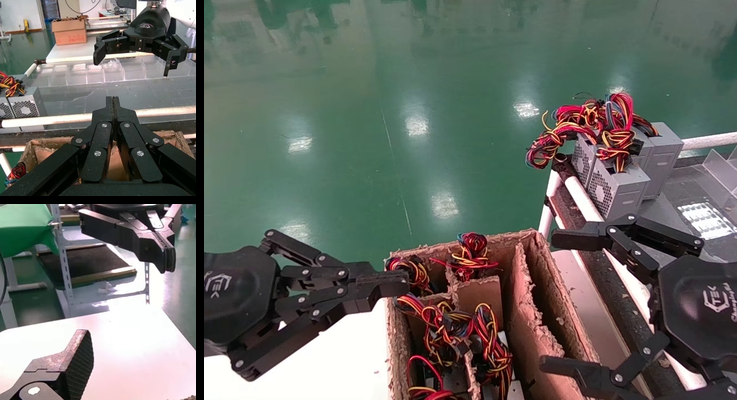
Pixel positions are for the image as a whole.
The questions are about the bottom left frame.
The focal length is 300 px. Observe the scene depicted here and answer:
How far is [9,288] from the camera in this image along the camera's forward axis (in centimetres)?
258.5

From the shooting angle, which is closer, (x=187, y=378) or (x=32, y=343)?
(x=187, y=378)

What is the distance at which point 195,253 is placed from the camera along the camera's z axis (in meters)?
3.239

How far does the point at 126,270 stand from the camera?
5.764ft

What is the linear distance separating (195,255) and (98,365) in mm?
2650

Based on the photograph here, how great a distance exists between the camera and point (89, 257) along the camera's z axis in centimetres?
198.2

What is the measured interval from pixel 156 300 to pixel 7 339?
163.4 cm

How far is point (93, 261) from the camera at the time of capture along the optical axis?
6.279 feet

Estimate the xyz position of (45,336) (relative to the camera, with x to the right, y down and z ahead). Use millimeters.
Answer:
(-159, 110, 1003)

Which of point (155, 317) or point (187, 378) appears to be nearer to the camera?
point (187, 378)

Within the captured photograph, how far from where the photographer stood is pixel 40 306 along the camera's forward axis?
96.48 inches

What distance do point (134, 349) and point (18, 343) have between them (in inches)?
13.87

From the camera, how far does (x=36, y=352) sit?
3.061ft

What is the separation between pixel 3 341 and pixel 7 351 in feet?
0.191

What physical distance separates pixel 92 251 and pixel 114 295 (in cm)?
37.5

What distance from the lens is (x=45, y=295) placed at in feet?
8.559

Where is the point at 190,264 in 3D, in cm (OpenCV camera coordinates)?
(95.3, -39.6, 300.5)

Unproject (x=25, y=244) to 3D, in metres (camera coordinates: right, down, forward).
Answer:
(-0.265, -0.218, 1.254)

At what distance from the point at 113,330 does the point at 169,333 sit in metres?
0.185

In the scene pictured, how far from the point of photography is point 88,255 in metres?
1.998
